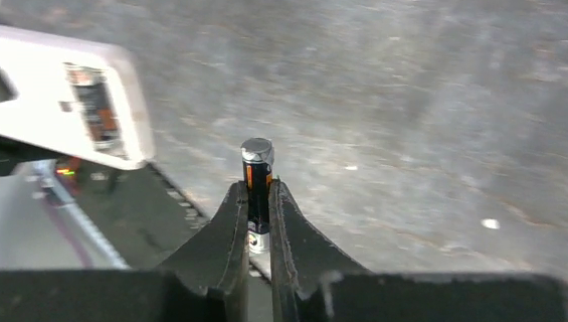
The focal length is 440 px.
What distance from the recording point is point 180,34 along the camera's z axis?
15.60 inches

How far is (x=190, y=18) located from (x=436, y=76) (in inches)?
8.81

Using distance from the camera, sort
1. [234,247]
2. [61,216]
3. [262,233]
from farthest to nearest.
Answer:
[61,216] > [262,233] > [234,247]

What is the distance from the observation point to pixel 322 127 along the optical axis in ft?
1.097

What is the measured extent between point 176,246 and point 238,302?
1.237 ft

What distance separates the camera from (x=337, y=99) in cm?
32.5

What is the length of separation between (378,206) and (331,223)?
41 mm

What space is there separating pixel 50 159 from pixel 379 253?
1.358 ft

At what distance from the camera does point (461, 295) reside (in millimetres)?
34

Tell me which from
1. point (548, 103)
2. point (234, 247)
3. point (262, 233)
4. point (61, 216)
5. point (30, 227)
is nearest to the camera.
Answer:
point (234, 247)

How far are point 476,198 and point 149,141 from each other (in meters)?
0.211

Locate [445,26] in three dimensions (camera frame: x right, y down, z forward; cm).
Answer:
(10.4, -8.7, 28.0)

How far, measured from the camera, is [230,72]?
0.372 metres

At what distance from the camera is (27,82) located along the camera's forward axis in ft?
0.552

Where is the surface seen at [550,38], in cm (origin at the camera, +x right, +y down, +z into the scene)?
(15.4, -7.1, 25.3)

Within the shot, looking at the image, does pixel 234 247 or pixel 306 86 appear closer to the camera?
pixel 234 247

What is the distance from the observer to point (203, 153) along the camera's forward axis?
39.9 cm

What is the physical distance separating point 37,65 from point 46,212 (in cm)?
44.1

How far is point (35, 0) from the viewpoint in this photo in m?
0.510

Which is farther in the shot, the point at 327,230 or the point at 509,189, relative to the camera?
the point at 327,230

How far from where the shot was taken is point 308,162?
0.344 meters

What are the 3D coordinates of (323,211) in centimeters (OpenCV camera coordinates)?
(3.0, 3.9, 34.3)

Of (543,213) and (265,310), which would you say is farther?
(265,310)
